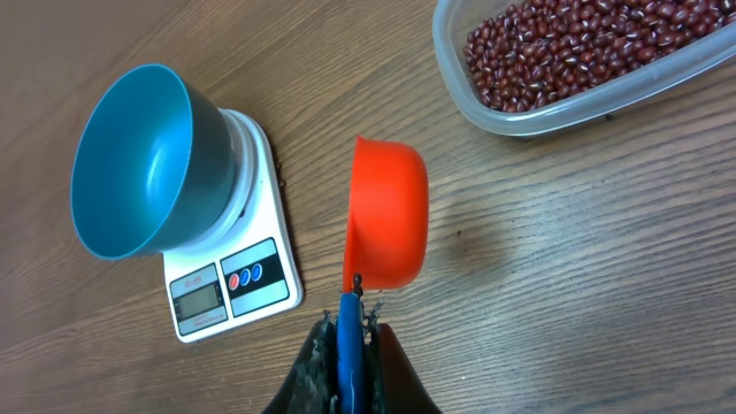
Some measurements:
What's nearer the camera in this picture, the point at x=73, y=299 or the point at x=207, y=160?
The point at x=207, y=160.
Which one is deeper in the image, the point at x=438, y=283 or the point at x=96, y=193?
The point at x=96, y=193.
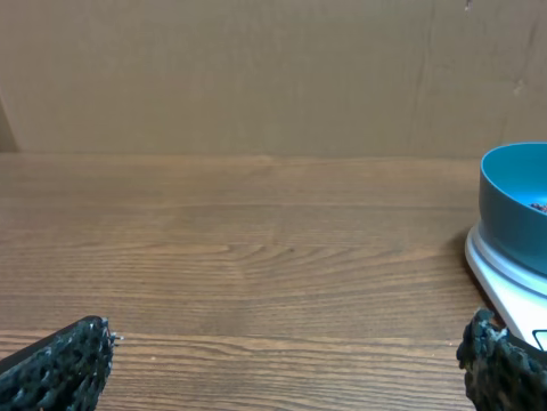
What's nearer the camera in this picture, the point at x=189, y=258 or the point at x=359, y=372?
The point at x=359, y=372.
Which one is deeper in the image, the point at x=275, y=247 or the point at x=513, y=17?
The point at x=513, y=17.
